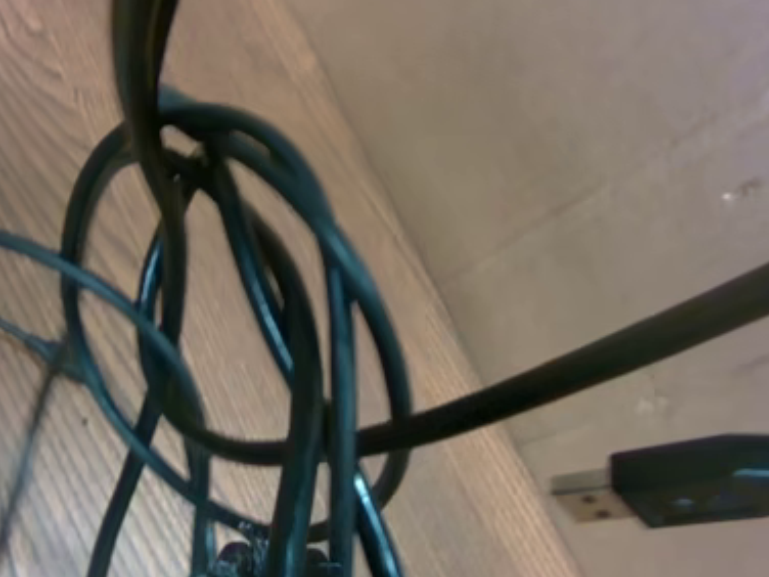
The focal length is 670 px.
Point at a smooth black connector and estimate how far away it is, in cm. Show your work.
Pixel: (733, 475)
Edge pixels: (711, 438), (720, 520)
Size in the image = sqrt((720 - 711)**2 + (520 - 438)**2) = 82 px
Physical size ~ 1.3 cm
Distance = focal length * physical size / size in the image = 670 * 1.3 / 82 = 10.6 cm
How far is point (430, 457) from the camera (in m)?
0.48
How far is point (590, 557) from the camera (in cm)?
51.2
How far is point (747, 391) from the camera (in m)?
0.41
